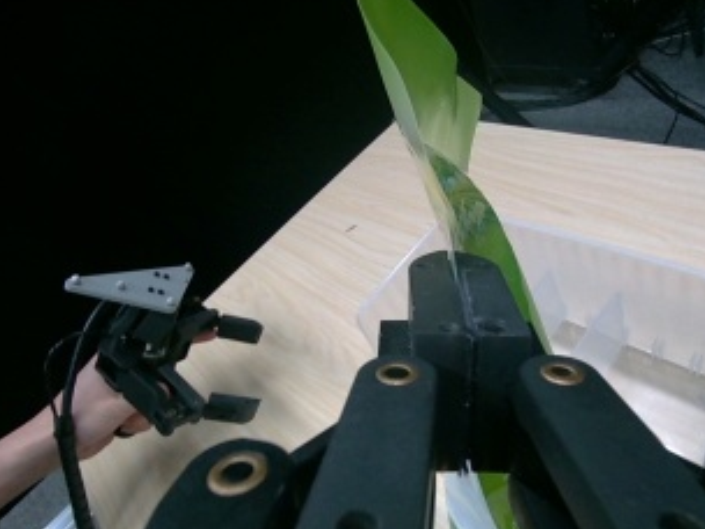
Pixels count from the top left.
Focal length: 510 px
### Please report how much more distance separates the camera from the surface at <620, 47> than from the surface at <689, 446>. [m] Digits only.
1.213

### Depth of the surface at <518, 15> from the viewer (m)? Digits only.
1.535

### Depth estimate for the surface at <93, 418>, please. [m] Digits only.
0.402

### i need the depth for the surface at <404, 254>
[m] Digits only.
0.534

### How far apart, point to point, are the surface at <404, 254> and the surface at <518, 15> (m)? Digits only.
1.350

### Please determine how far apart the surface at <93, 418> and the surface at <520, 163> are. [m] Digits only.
0.468

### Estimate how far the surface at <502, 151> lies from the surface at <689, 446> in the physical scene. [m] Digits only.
0.378

